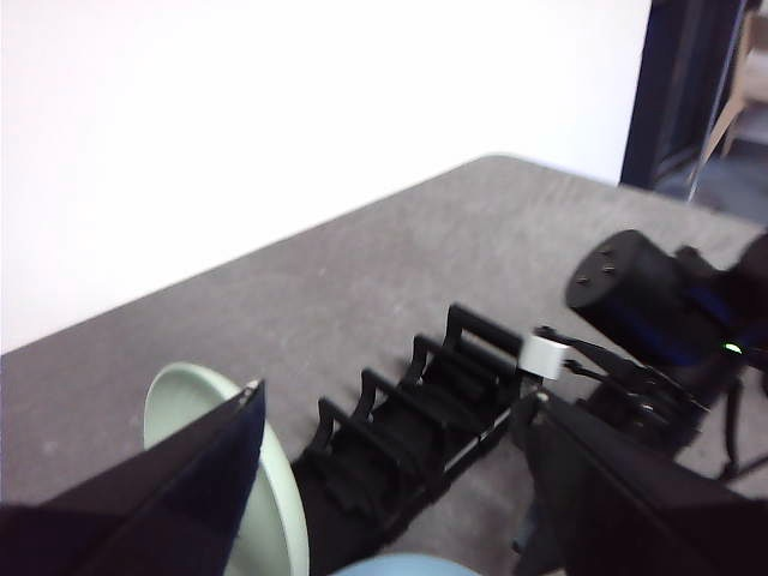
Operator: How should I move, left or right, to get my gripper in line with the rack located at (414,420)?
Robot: Right, no doubt.
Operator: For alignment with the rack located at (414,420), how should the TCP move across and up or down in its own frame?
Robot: It's 0.8 inches to the right and 8.5 inches down.
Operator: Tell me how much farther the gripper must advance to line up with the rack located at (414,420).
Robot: 12.3 inches or so.
